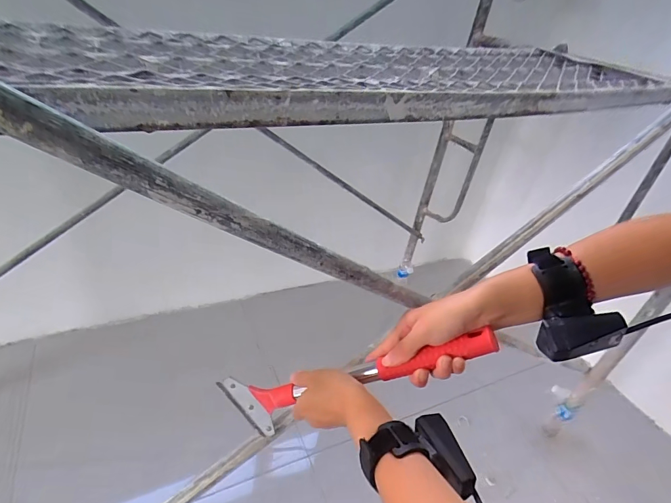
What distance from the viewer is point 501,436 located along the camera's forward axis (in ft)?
4.553

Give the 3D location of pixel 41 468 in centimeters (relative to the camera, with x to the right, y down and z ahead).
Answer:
(-99.2, 73.2, 131.7)

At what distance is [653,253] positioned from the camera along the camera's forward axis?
35.1cm

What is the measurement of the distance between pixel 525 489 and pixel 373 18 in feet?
5.085

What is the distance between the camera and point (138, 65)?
495 millimetres

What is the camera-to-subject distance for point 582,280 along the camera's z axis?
356 mm

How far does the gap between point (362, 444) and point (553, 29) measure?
4.609ft

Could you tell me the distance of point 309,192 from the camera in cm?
141.3

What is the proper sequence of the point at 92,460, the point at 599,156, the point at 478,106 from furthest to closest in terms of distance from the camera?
the point at 599,156 > the point at 92,460 > the point at 478,106

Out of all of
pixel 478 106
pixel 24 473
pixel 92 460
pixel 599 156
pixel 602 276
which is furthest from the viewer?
pixel 599 156

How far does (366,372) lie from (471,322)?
128 mm

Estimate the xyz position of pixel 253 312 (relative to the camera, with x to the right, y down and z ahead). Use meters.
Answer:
(-0.354, 0.264, 1.677)

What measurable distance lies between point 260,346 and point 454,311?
142.9 centimetres

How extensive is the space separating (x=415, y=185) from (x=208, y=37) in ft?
3.766

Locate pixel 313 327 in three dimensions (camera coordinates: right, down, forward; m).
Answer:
(-0.097, 0.334, 1.718)

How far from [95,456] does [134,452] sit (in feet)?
0.423

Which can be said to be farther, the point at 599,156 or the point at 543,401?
the point at 599,156

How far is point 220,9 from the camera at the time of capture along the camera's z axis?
77.3 cm

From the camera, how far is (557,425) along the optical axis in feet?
4.689

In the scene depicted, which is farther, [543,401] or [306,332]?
[306,332]

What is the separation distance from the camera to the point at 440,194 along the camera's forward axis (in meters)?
1.778

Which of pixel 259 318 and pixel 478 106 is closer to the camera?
pixel 478 106

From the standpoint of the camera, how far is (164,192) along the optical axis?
0.750ft
